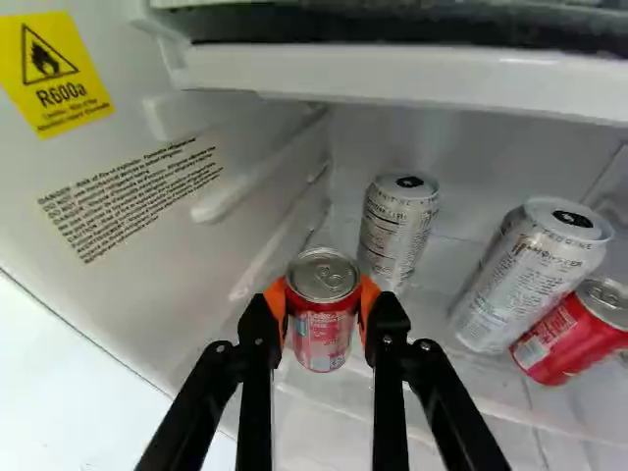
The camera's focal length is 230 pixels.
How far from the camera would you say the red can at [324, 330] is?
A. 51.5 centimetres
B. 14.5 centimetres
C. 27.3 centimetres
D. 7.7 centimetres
B.

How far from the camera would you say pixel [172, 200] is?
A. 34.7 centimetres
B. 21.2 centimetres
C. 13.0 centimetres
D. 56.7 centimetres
C.

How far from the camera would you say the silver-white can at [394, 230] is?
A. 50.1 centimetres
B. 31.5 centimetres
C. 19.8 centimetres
C.

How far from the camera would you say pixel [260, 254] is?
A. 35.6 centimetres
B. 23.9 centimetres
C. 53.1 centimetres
B.

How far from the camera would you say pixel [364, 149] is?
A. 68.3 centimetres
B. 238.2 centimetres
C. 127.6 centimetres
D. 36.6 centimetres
D.

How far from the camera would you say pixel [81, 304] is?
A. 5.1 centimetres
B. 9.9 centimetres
B.

